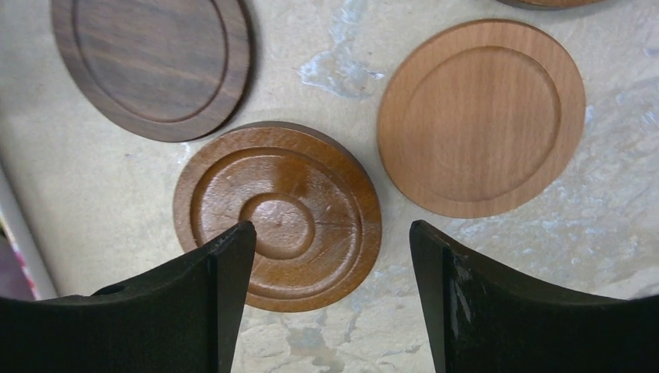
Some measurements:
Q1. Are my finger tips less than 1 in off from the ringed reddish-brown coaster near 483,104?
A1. no

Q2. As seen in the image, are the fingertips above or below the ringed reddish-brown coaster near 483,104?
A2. below

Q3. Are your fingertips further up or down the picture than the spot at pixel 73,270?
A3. up

